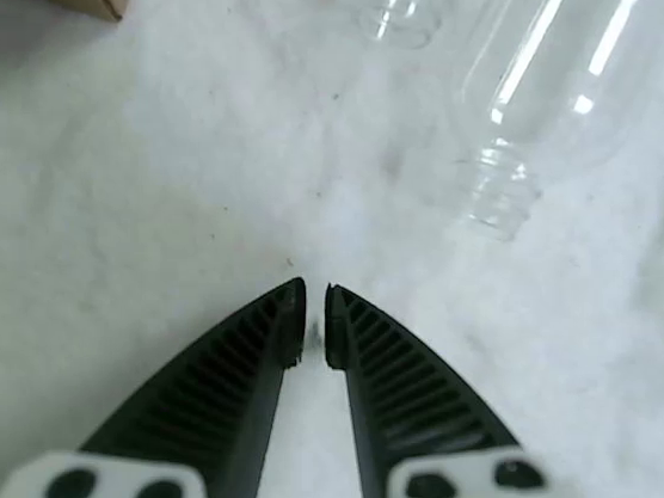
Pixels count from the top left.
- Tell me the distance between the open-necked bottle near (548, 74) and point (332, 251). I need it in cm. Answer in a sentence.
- I'd say 7.9cm.
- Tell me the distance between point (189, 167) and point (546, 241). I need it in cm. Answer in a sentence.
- I'd say 9.8cm.
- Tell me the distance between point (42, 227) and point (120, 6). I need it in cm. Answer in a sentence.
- I'd say 5.9cm.
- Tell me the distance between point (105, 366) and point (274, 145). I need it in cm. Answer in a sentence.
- I'd say 7.0cm.
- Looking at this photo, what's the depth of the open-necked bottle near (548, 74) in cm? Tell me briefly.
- Around 15.0cm.
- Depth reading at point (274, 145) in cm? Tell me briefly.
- Estimated at 14.1cm.
